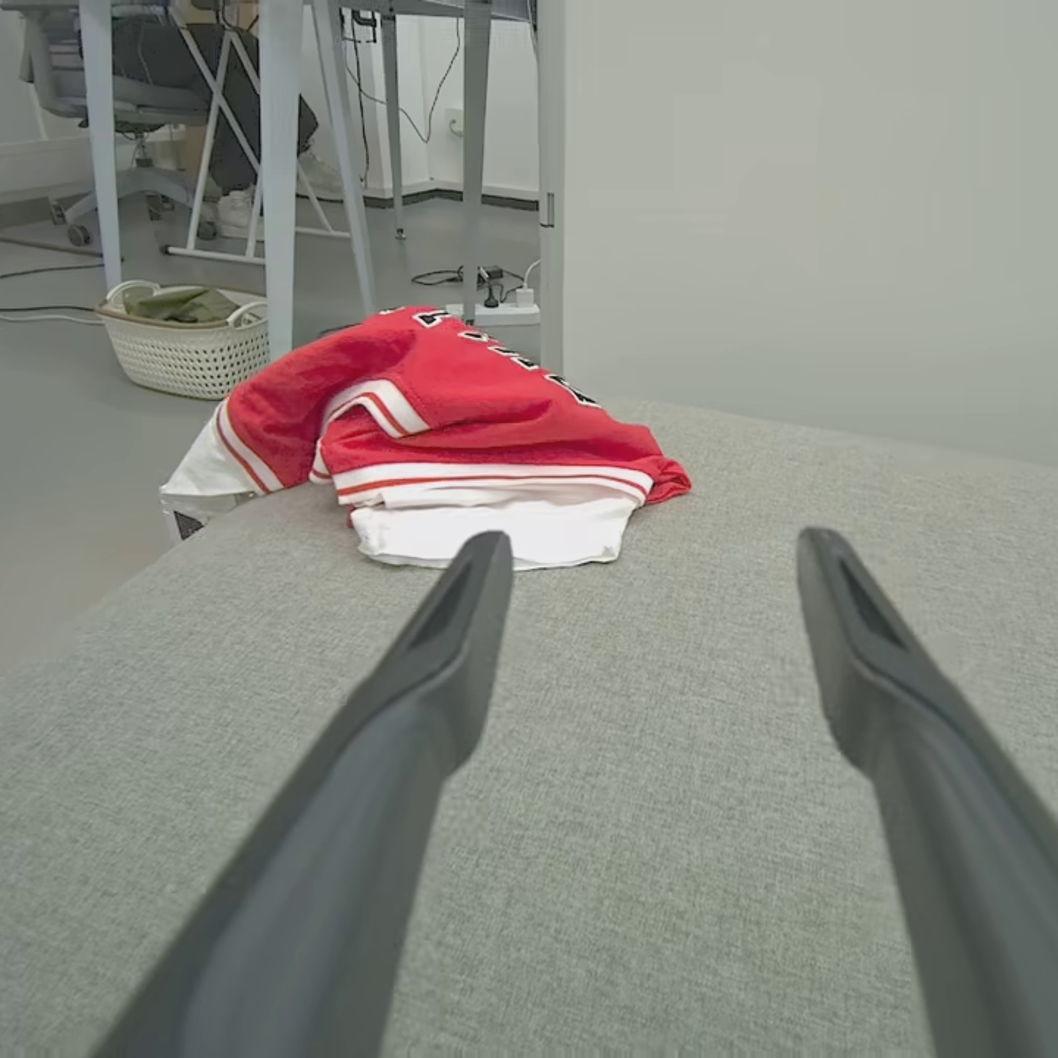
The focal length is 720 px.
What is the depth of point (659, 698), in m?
0.28
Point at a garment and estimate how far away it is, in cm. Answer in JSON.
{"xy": [453, 419], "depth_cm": 35.8}
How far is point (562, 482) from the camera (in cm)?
36.8
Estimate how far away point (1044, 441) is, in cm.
69.4
